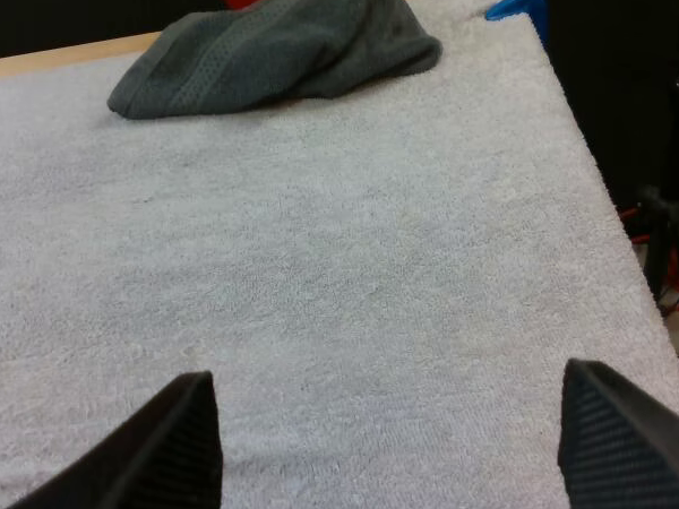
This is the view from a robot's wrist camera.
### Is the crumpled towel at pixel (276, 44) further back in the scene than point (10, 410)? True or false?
true

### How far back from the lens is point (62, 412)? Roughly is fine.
398mm

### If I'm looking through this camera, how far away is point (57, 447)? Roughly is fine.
383mm

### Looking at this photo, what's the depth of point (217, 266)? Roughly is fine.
461mm

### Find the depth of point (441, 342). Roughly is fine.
389mm

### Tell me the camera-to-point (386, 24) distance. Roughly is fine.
581mm

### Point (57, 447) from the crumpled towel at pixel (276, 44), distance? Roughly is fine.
339mm

